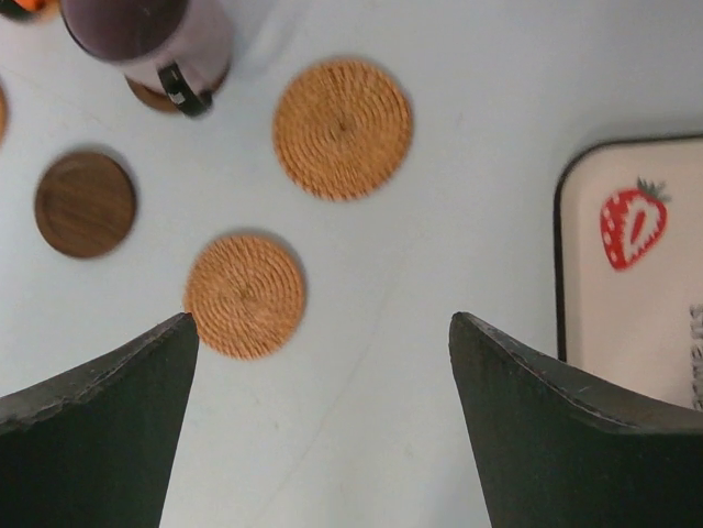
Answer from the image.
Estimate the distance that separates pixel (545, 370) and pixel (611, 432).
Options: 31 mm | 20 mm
31 mm
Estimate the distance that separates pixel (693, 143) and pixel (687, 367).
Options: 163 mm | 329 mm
163 mm
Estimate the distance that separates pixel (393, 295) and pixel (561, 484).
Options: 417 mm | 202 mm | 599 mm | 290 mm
290 mm
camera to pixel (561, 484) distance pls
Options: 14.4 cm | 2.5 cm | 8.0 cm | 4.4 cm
8.0 cm
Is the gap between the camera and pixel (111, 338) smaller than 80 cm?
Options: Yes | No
Yes
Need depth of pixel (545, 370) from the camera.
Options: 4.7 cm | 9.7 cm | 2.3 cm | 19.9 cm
9.7 cm
